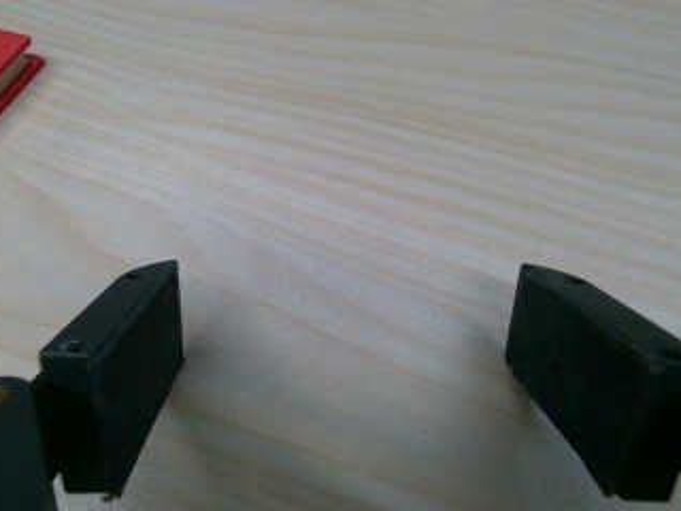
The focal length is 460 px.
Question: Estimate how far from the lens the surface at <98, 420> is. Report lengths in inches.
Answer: ~2.3 inches

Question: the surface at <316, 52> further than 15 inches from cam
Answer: no

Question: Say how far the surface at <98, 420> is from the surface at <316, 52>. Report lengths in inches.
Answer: ~5.3 inches

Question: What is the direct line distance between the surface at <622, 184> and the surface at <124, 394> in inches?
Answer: ~5.4 inches

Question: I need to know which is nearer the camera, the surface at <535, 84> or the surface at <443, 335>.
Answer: the surface at <443, 335>

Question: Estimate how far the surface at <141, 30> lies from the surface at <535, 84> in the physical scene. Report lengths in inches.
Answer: ~5.3 inches

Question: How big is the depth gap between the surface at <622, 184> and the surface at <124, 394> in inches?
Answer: ~2.8 inches

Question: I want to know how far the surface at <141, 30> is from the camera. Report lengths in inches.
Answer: ~6.2 inches

